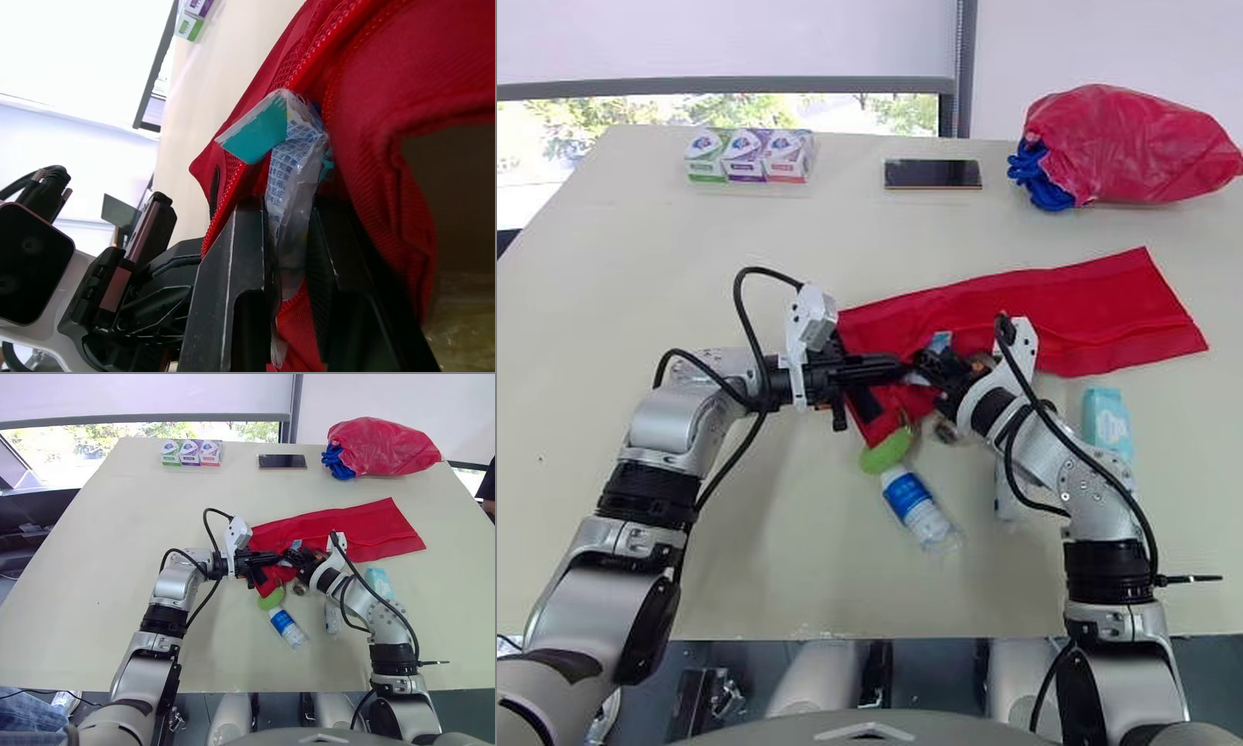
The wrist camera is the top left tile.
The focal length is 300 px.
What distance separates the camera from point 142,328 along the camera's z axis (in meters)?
0.12

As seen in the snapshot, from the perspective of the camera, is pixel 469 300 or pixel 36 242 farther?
pixel 36 242

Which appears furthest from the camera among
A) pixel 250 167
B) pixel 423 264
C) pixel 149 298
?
pixel 149 298

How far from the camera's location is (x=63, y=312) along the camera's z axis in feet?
0.45

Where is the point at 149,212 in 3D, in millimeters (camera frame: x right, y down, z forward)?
(-55, 16, 167)

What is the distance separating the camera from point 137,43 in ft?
2.89

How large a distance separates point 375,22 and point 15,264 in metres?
0.16

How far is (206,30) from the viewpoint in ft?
1.40

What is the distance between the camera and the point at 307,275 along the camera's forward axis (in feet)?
0.24

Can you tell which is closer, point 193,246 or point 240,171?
point 240,171

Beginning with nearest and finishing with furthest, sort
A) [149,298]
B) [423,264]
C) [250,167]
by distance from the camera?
[423,264]
[250,167]
[149,298]

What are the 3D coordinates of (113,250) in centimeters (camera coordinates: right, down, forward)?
(-6.1, 3.0, 13.6)

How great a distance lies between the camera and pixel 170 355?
132 millimetres

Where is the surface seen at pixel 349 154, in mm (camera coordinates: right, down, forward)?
(21, -6, 65)

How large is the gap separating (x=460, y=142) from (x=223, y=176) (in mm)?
80

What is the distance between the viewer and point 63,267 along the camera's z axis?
0.14m

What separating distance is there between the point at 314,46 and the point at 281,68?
2.0cm

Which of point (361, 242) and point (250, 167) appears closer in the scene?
point (361, 242)

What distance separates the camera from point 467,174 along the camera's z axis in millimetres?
66

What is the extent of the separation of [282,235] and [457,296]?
0.05 metres

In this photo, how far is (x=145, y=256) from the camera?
151 mm
